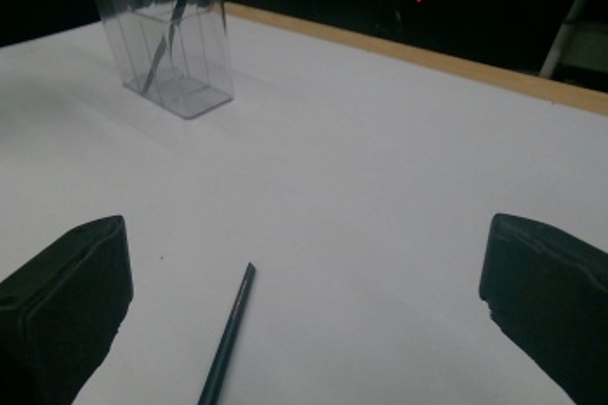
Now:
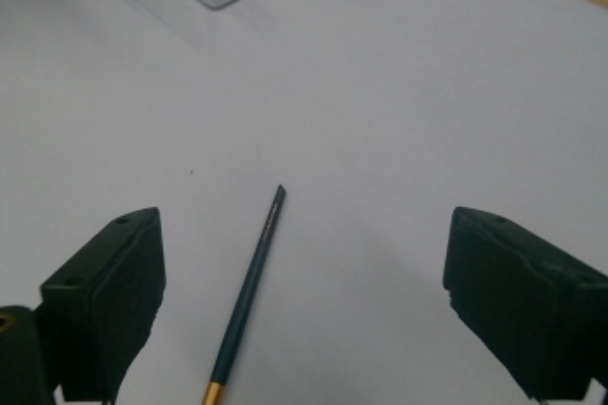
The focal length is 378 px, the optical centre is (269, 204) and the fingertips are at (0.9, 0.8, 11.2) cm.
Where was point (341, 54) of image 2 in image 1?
[306, 148]
